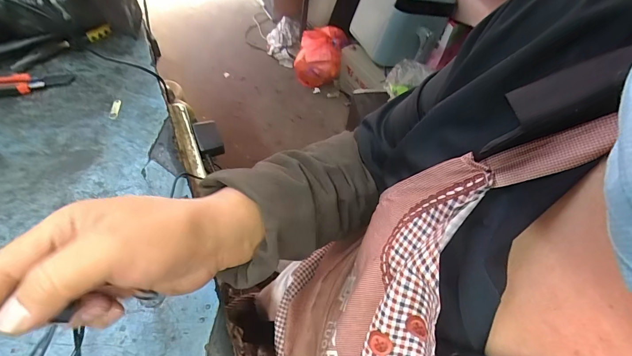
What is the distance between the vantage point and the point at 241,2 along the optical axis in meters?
2.22

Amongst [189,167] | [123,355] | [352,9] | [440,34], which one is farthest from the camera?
[352,9]

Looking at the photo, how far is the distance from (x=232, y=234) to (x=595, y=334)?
21.8 centimetres

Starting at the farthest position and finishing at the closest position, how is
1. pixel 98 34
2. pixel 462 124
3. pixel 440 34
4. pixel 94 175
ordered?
1. pixel 440 34
2. pixel 98 34
3. pixel 94 175
4. pixel 462 124

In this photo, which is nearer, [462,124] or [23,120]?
[462,124]

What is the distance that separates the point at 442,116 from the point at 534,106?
6.3 cm

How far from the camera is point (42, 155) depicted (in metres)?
0.41

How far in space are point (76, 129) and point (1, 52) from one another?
0.607 ft

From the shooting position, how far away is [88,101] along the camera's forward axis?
1.524 ft

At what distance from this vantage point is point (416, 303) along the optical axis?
206 mm

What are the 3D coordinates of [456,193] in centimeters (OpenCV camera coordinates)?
(9.2, 1.0, 22.5)

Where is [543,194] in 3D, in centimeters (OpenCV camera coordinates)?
(12.1, 0.9, 18.3)

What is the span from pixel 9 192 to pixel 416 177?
0.43 m

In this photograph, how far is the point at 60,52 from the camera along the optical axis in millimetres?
511

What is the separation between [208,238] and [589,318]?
0.22 m

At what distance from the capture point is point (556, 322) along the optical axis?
0.18m

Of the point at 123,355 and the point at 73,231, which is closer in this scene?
the point at 73,231

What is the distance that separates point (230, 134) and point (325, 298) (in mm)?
1194

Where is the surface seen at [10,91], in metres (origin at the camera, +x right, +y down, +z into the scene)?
(-0.410, -0.116, 0.462)

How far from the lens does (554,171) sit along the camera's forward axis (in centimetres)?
18.4

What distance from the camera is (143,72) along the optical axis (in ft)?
1.61

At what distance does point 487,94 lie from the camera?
222 millimetres

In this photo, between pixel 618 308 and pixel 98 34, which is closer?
pixel 618 308
